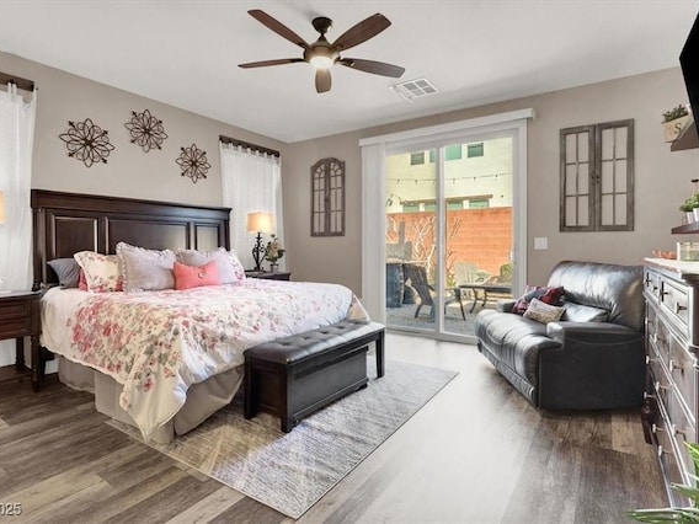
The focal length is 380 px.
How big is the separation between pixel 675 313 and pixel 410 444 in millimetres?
1471

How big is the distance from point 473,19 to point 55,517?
373 cm

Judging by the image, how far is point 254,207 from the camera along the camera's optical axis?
17.8 feet

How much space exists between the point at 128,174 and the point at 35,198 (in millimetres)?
920

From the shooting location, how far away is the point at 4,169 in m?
3.18

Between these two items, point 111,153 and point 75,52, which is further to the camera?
point 111,153

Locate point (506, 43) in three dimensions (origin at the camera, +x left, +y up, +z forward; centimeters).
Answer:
(-126, 176, 311)

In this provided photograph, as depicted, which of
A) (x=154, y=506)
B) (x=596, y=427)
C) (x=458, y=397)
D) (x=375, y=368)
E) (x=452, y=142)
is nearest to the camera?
(x=154, y=506)

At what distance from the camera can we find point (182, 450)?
2.17m

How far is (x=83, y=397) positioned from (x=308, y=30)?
3297mm

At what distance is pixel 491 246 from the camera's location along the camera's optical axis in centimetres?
459

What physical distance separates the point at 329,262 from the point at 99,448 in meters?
3.90

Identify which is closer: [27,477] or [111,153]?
[27,477]

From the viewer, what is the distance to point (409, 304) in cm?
520

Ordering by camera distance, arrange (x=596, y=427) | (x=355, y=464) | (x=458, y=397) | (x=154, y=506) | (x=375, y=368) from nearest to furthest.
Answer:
(x=154, y=506), (x=355, y=464), (x=596, y=427), (x=458, y=397), (x=375, y=368)

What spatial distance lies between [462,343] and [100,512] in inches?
150

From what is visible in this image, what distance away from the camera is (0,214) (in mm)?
2841

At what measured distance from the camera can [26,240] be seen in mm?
3315

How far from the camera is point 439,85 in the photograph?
12.9 ft

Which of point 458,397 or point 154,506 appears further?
point 458,397

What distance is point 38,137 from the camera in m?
3.41

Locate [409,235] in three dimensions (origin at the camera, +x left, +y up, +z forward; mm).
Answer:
(-798, 352, 5153)

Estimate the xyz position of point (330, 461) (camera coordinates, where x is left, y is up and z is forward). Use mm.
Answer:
(102, -1073, 2063)
